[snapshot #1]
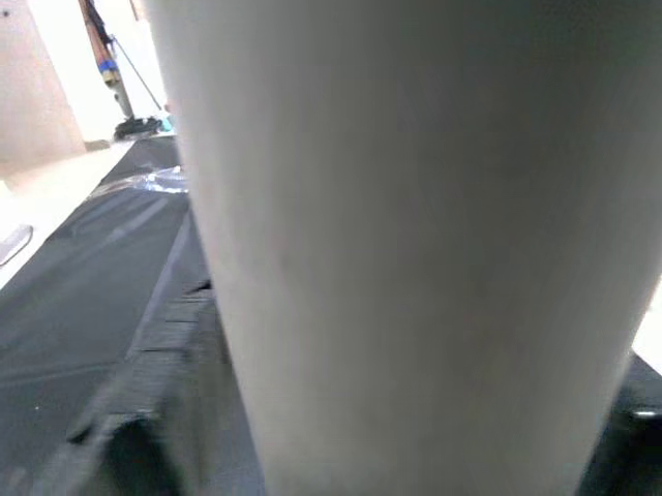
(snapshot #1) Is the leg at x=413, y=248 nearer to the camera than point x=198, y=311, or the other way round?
leg at x=413, y=248
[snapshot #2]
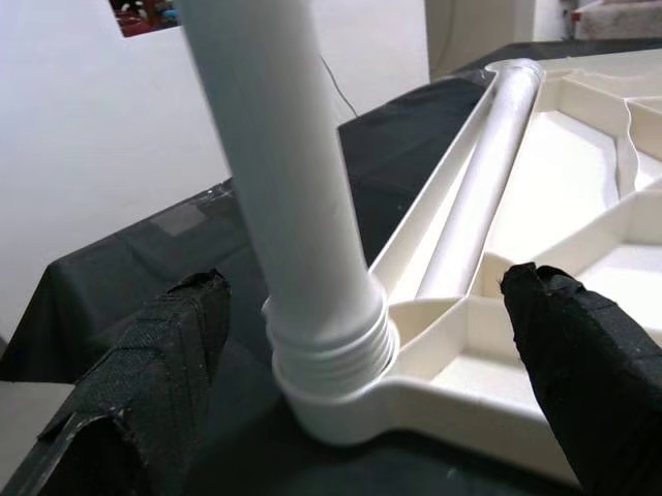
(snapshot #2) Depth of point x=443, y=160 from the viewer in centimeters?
36
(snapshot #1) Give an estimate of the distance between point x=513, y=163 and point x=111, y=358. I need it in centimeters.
35
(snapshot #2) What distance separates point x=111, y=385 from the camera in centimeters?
6
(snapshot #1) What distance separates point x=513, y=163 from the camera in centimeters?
4
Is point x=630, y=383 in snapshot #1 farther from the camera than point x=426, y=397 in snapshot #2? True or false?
False
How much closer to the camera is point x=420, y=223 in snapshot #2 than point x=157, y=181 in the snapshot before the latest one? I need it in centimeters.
35
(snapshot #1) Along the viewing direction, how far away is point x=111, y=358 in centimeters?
32
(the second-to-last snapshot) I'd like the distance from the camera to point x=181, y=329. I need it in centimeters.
7
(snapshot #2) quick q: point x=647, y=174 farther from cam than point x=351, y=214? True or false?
True
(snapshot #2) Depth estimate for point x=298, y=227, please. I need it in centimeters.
15
